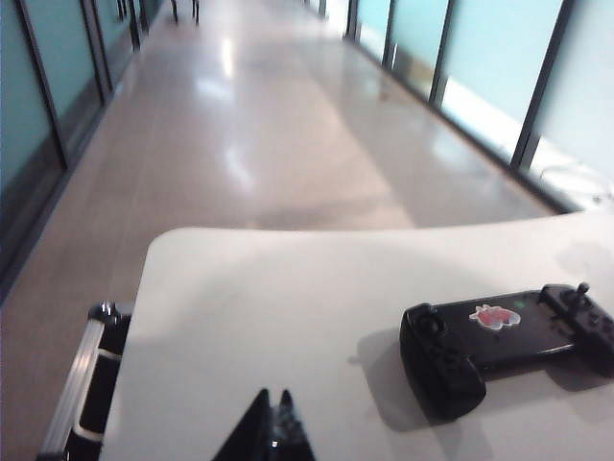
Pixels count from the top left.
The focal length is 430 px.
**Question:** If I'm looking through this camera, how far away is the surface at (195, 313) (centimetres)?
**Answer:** about 46.7 cm

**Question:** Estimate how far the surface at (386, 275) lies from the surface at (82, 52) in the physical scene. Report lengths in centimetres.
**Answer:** about 275.4 cm

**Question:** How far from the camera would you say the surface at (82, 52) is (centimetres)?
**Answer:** about 258.7 cm

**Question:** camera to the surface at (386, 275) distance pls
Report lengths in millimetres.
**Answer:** about 540 mm

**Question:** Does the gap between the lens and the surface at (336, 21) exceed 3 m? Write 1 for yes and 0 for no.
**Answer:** 1

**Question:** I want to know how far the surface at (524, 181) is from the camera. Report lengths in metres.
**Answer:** about 2.369 m

